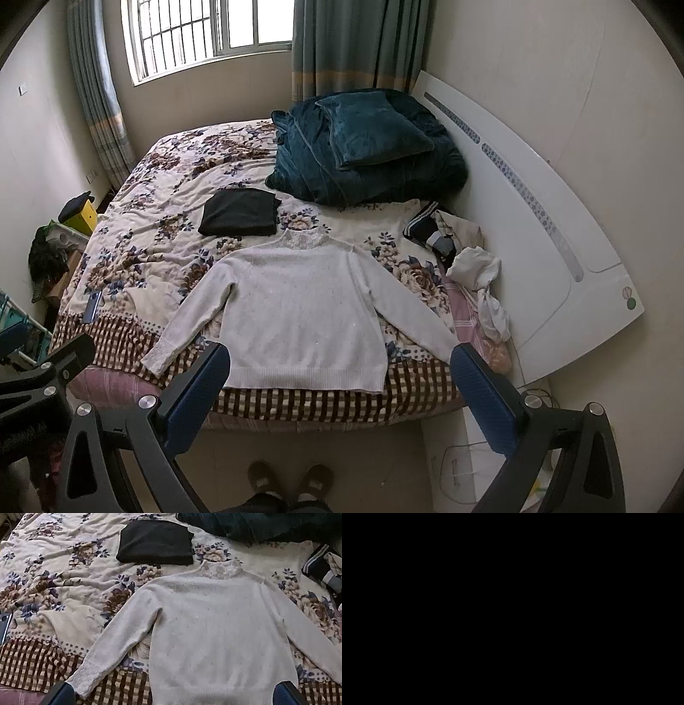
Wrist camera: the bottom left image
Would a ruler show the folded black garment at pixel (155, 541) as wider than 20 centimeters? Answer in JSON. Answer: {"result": true}
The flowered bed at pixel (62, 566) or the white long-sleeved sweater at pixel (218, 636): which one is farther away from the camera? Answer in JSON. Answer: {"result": "flowered bed"}
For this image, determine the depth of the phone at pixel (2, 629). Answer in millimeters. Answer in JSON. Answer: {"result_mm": 772}
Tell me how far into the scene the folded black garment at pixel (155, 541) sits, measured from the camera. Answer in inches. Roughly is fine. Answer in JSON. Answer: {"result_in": 38}
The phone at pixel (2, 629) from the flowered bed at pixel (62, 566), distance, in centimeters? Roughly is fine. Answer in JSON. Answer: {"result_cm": 38}
